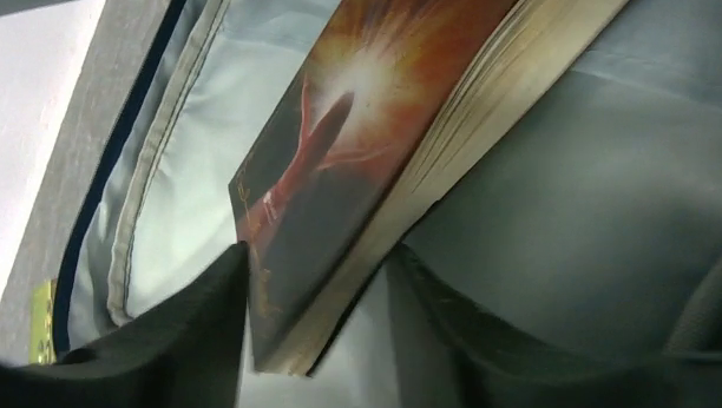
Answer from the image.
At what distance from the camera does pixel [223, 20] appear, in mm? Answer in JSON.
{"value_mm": 301}
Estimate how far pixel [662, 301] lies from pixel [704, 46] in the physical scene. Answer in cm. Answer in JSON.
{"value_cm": 6.3}
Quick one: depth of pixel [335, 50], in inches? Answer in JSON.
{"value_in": 7.2}
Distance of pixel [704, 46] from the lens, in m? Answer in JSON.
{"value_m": 0.127}
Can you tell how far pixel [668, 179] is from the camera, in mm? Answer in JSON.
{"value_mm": 127}
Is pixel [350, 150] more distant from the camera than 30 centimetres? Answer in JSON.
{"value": false}
